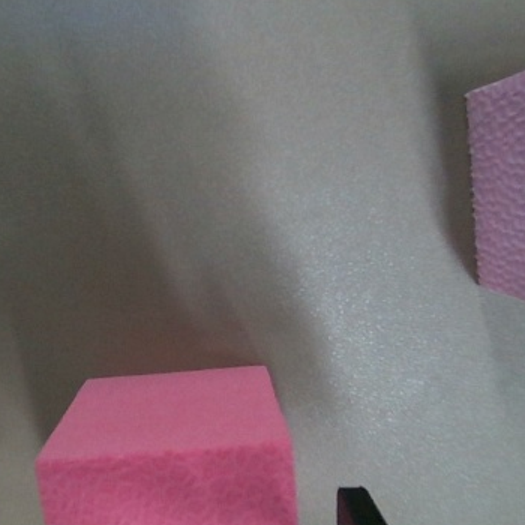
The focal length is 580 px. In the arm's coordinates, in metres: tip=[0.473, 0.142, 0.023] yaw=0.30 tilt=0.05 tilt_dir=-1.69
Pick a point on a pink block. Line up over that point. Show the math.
Pink block: at (167, 482)
Where the gripper would land: (167, 497)
Offset right in the image ≈ 0.002 m
Offset up in the image ≈ 0.021 m
Image right, in the arm's axes = (cos(yaw), sin(yaw)) = (cos(0.30), sin(0.30)) = (0.955, 0.296)
Image up, in the arm's axes = (-sin(yaw), cos(yaw)) = (-0.296, 0.955)
Move = offset right × image right + offset up × image up = 0.002 × (0.955, 0.296) + 0.021 × (-0.296, 0.955) = (-0.004, 0.021) m
Goal = tip + move = (0.473, 0.142) + (-0.004, 0.021) = (0.469, 0.163) m
Length of the move = √((-0.004)² + 0.021²) = 0.021 m
Lined up to begin with (within 0.02 m)? 0.021 ≥ 0.02, so no
